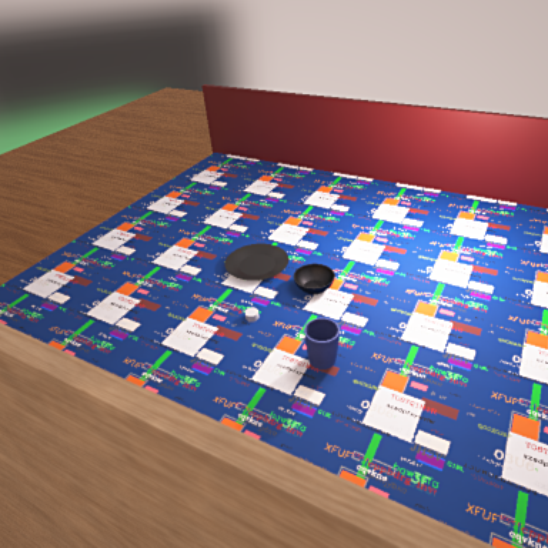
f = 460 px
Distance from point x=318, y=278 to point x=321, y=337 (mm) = 258
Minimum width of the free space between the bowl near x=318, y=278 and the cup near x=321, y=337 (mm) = 168
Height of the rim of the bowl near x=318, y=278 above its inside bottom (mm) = 37
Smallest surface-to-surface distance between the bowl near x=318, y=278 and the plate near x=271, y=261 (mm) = 52
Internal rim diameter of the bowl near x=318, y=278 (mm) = 103
